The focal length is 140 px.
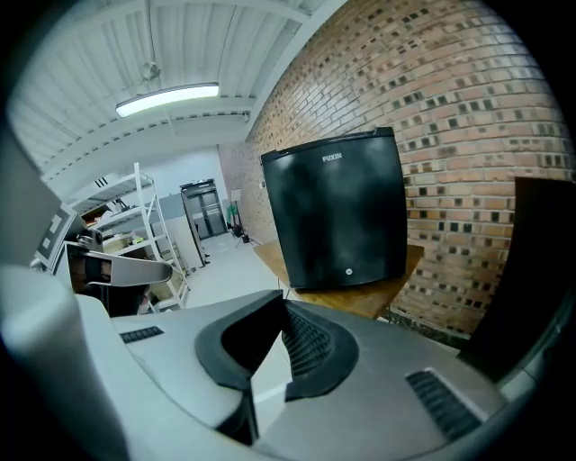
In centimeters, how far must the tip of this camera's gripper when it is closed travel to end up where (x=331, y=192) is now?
32.2

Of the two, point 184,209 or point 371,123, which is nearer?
point 371,123

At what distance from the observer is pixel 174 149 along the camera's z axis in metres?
1.925

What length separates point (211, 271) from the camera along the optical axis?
102.24 inches

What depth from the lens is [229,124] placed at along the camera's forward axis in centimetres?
213.5

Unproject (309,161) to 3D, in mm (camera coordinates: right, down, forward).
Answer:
(67, -174, 358)

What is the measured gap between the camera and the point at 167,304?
4.404 ft

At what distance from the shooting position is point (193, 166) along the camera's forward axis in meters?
4.165

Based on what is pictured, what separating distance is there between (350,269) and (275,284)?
1.557 metres

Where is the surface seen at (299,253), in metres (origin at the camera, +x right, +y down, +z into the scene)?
(0.045, 0.094, 0.430)

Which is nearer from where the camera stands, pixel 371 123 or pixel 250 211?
pixel 371 123

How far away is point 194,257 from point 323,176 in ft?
11.201

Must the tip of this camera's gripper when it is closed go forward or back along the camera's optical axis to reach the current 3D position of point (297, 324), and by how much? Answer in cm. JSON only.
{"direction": "back", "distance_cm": 2.4}

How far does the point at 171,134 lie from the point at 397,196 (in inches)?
118.40

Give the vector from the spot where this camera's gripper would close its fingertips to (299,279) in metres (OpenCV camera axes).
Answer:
(0.056, 0.140, 0.346)

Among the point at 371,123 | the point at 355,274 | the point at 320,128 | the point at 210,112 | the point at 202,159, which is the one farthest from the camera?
the point at 202,159

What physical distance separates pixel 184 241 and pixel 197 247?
1.116 ft

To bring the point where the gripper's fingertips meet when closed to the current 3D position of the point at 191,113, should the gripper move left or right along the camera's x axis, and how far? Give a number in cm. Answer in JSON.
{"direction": "left", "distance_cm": 145.6}

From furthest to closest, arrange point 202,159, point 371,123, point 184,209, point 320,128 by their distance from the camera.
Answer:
point 202,159 → point 184,209 → point 320,128 → point 371,123

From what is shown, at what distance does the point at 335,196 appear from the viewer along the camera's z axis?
1.189 ft

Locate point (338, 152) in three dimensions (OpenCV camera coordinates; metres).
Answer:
(0.147, -0.195, 0.334)

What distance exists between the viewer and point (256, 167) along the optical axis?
7.910 feet

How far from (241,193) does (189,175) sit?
232.5cm

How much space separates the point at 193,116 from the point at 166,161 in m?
3.046

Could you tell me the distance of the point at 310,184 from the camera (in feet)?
1.218

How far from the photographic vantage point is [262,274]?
83.40 inches

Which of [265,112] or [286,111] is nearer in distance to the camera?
[286,111]
